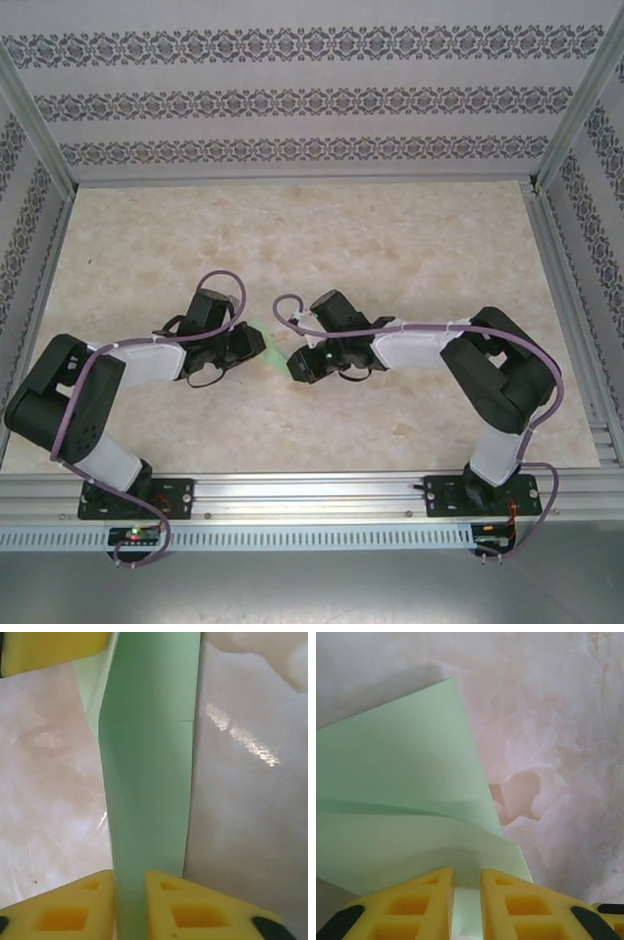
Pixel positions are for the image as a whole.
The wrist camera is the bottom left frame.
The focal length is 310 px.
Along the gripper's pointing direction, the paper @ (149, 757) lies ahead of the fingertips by 0.025 m.
